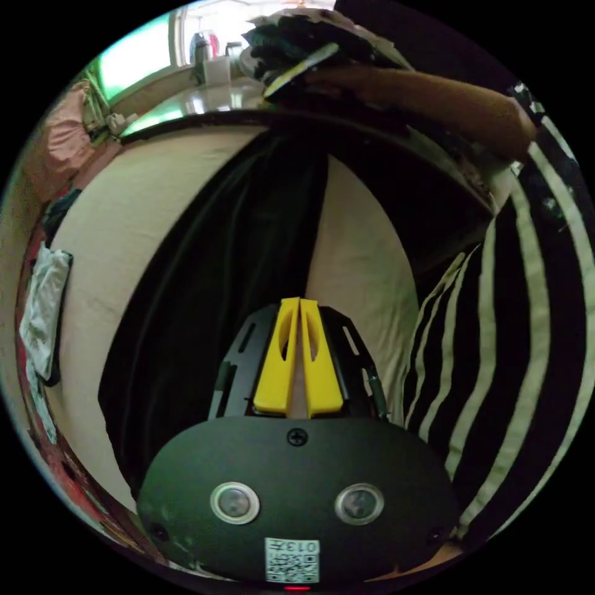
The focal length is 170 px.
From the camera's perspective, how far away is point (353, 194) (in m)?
0.333

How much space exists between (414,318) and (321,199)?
300mm

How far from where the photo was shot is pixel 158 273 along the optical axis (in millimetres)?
242

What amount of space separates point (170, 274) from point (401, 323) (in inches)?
16.33

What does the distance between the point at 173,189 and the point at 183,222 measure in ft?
0.398

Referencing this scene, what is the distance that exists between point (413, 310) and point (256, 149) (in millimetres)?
521

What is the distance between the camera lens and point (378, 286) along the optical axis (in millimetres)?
292

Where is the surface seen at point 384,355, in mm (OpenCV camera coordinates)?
(142, 90, 267)

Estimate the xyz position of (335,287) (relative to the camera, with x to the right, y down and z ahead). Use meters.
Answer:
(0.057, -0.025, 0.281)

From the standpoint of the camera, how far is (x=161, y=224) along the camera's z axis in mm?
261

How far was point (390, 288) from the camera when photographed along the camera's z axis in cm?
29.5

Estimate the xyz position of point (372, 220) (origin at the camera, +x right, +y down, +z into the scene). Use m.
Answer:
(0.152, -0.173, 0.324)

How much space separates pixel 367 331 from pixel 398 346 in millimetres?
69

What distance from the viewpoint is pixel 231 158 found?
0.315 meters

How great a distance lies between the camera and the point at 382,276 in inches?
11.71

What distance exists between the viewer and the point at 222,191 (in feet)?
0.953

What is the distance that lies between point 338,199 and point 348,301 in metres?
0.220

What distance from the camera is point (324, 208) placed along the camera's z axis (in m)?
0.312

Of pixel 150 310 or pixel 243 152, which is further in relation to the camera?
pixel 243 152
